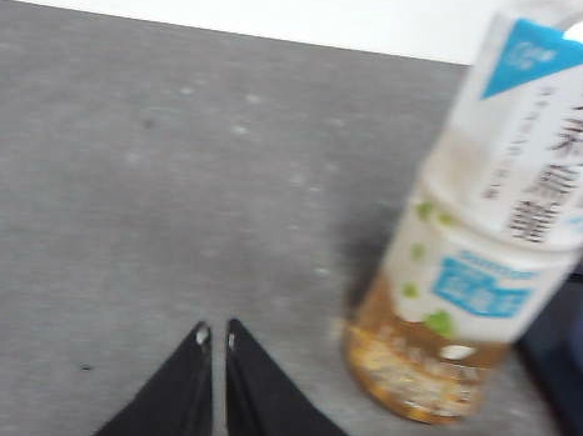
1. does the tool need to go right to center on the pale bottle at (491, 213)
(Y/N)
Y
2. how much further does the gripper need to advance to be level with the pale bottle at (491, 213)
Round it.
3 inches
